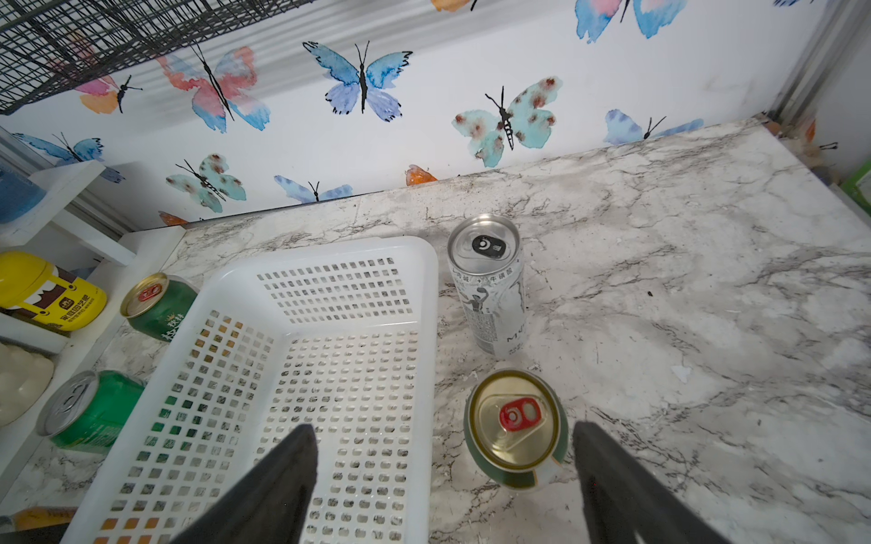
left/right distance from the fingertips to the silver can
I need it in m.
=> 0.04 m right
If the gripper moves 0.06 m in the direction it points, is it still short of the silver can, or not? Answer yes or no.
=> Yes
